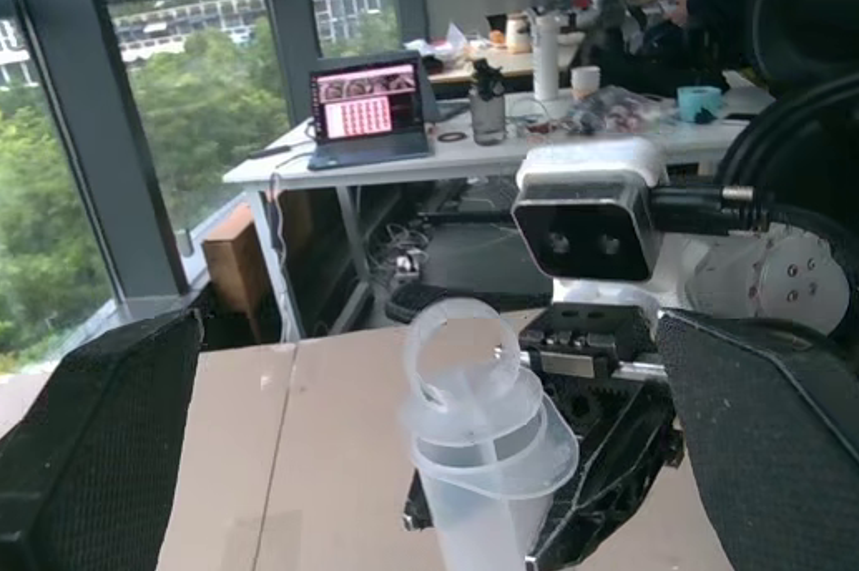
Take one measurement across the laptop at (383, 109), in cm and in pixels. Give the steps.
Actual size ≈ 26.5 cm
Opposite edges: (313, 119), (422, 105)
Size in the image = √((422 − 313)² + (119 − 105)²) = 110 px
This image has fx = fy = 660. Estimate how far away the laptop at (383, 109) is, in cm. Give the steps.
Depth = focal length × actual size / size in the image = 660 × 26.5 / 110 = 159.0 cm
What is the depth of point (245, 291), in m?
1.283
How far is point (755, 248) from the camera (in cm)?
24.0
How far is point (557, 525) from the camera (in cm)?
17.6
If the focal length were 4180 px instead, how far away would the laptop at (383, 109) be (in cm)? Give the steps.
Depth = focal length × actual size / size in the image = 4180 × 26.5 / 110 = 1007.0 cm
